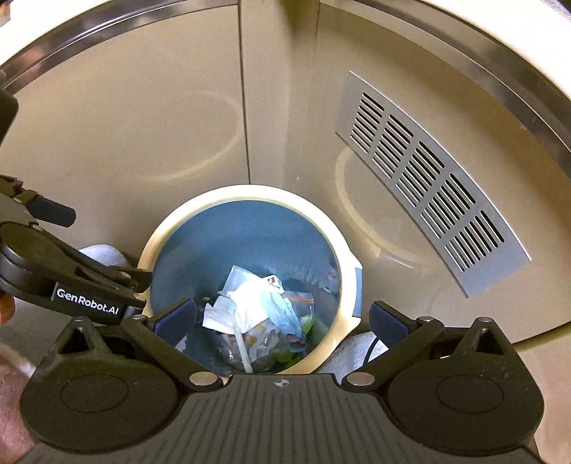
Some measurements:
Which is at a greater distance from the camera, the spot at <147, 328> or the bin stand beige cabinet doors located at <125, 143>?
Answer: the bin stand beige cabinet doors located at <125, 143>
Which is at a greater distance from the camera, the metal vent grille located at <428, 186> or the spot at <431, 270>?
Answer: the spot at <431, 270>
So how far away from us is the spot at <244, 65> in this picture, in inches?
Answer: 10.8 in, roughly.
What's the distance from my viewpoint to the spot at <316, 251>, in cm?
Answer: Roughly 41.1 cm.
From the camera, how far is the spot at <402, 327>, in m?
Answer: It's roughly 0.097 m from the lens.
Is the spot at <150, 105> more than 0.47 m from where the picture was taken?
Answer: No.
